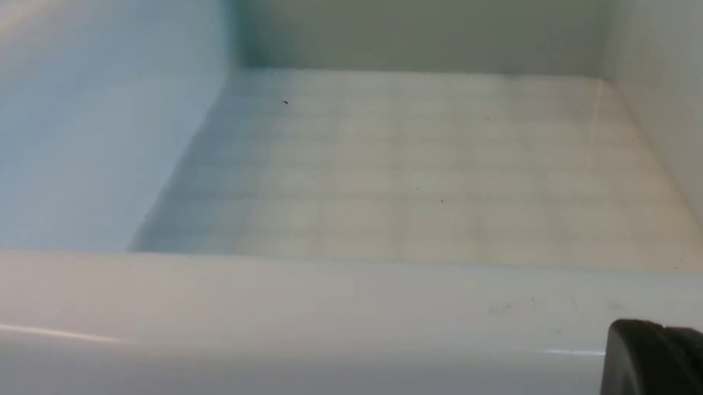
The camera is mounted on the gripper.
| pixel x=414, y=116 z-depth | 53.0 centimetres |
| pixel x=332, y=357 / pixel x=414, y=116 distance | 41.0 centimetres |
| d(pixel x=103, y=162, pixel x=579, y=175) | 29.6 centimetres |
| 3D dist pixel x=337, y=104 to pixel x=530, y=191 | 18.4 centimetres |
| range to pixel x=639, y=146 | 48.8 centimetres |
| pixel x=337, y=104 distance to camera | 54.9 centimetres |
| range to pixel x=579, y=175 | 45.4 centimetres |
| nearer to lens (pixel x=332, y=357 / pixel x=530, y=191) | pixel x=332, y=357 |
